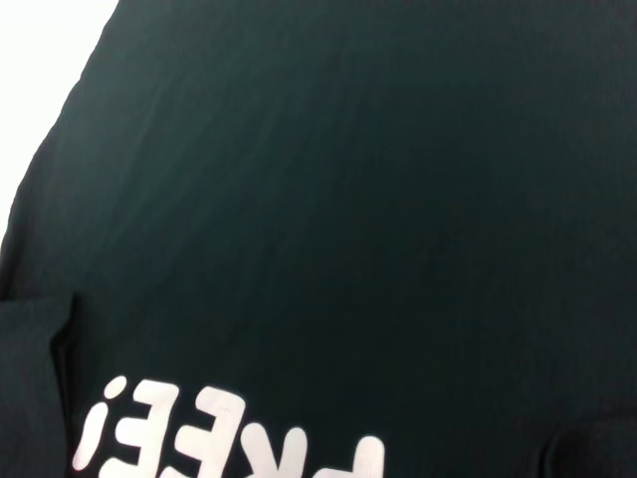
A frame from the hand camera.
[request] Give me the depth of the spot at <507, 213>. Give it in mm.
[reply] 278 millimetres
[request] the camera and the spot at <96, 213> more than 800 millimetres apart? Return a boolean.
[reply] false
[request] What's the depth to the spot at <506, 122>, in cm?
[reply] 30.3 centimetres
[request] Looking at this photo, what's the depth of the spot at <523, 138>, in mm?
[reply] 294 millimetres
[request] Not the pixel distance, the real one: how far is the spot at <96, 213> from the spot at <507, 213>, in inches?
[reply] 11.0 inches
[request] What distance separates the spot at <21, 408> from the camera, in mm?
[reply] 355 millimetres
